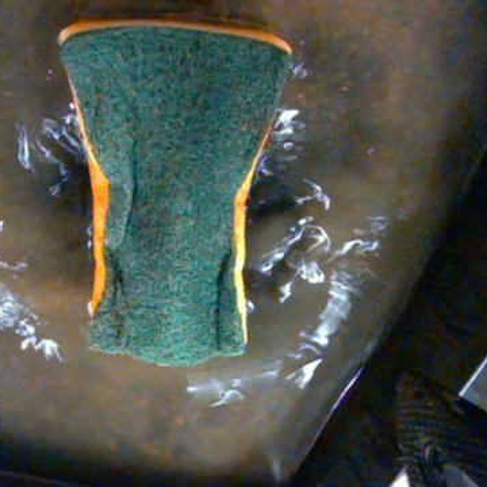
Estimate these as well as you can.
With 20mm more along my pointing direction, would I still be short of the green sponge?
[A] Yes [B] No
A
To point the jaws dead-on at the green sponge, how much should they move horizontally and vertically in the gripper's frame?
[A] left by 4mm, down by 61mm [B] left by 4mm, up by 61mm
B
